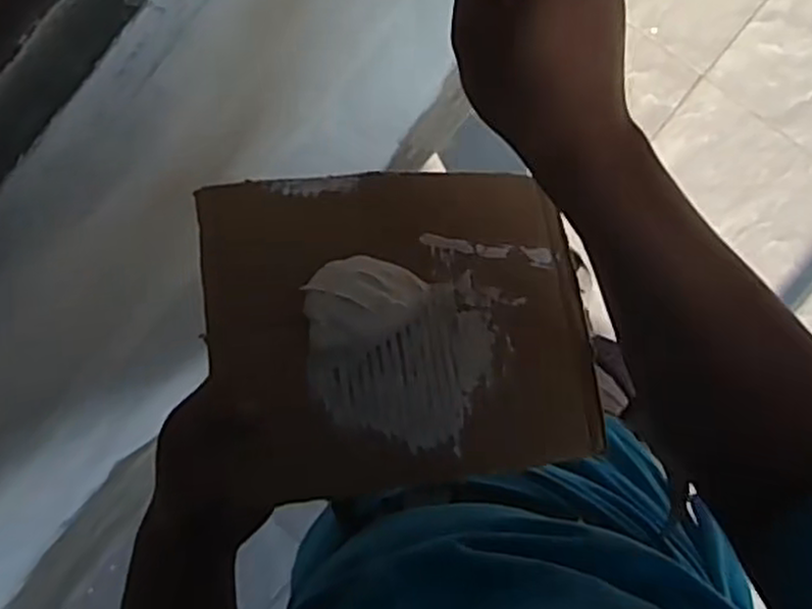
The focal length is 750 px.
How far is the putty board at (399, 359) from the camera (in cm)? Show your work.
Opposite edges: (205, 344), (591, 344)
Real size ≈ 23.4 cm
Size in the image = 591 - 205 = 386 px
Distance = focal length · real size / size in the image = 750 · 23.4 / 386 = 45.5 cm
